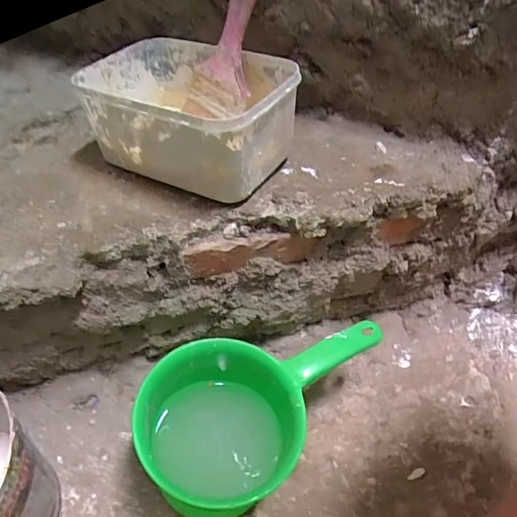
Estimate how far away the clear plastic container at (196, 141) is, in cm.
44.5
